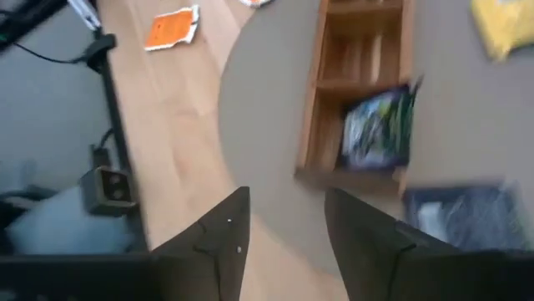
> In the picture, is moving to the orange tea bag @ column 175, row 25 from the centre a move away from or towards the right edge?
Away from
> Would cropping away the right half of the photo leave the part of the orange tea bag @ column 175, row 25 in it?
Yes
